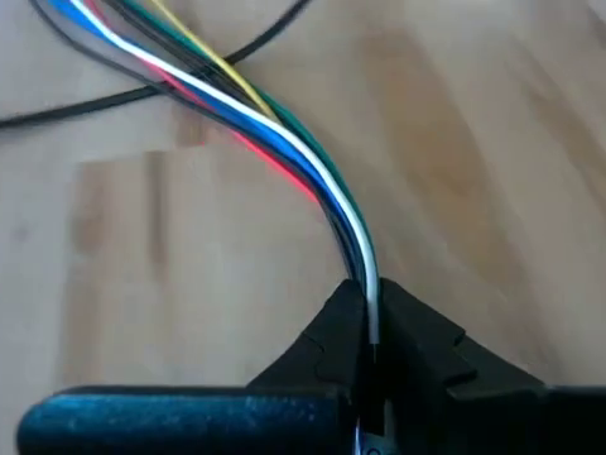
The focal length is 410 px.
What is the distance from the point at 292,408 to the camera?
0.03 m

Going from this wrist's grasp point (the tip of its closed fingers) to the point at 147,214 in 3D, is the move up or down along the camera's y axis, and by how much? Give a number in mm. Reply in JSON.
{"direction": "up", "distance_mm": 24}

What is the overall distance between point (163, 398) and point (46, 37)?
7.75 inches

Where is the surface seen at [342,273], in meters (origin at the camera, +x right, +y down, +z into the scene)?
(0.012, 0.014, 0.125)

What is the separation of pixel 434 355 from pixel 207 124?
122 mm

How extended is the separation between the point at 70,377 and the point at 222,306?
43 mm

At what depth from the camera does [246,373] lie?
11.1cm

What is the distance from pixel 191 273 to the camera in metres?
0.13

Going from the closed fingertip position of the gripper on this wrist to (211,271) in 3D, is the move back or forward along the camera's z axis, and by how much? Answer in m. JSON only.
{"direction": "forward", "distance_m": 0.019}

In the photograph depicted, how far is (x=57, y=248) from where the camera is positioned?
132mm

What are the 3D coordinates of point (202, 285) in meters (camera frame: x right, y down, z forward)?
(-0.030, 0.017, 0.125)

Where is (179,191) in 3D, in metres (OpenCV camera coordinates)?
(-0.042, -0.012, 0.142)

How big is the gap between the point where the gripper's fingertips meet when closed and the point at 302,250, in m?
0.03

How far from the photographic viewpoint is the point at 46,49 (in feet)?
0.57

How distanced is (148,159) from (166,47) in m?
0.05

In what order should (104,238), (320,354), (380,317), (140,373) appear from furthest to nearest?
(104,238)
(140,373)
(380,317)
(320,354)

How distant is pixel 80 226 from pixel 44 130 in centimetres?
4.6

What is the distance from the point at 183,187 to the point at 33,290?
0.176 feet

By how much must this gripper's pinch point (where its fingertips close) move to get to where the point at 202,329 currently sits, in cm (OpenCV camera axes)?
(-4.6, 0.9, 1.0)

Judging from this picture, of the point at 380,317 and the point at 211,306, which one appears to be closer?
the point at 380,317

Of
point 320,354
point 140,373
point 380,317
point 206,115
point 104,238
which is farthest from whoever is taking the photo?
point 206,115

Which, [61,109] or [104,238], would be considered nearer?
[104,238]

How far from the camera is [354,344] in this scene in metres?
0.07

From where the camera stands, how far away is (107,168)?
0.15 metres

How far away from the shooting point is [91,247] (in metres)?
0.13

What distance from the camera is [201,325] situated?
119 mm

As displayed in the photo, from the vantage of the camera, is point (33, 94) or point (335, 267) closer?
point (335, 267)
